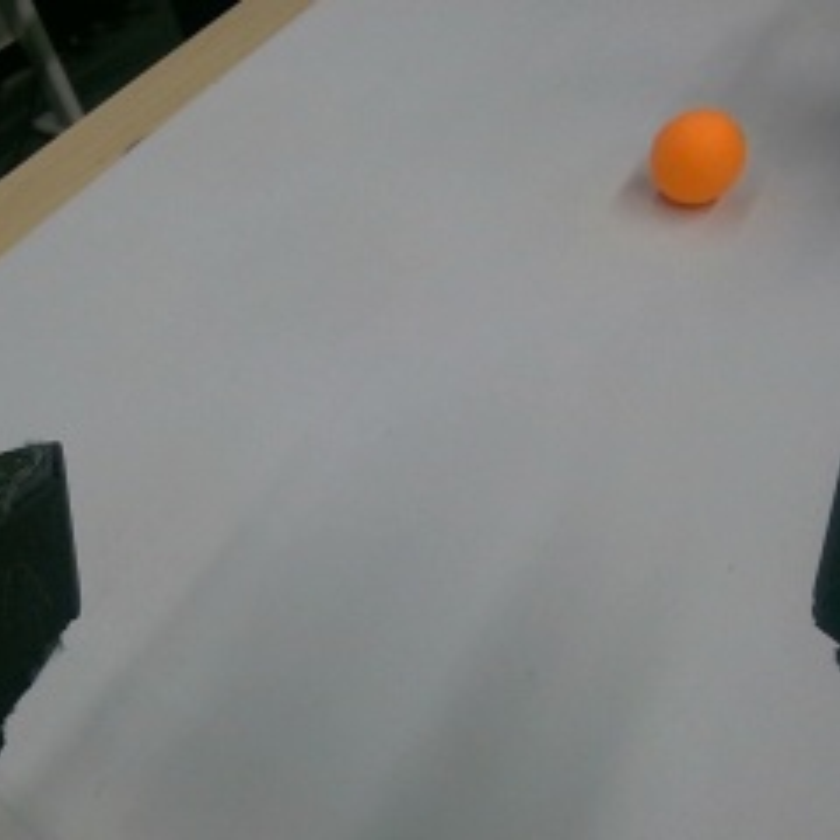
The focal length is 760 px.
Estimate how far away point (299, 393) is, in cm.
31.6
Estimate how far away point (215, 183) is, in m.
0.422
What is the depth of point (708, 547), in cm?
25.0
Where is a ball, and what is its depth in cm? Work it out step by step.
Location: (694, 159)
Edge pixels: (698, 110), (698, 208)
Apparent size = 208 - 110 = 98 px
Actual size ≈ 4.2 cm
Depth = focal length × actual size / apparent size = 760 × 4.2 / 98 = 32.6 cm
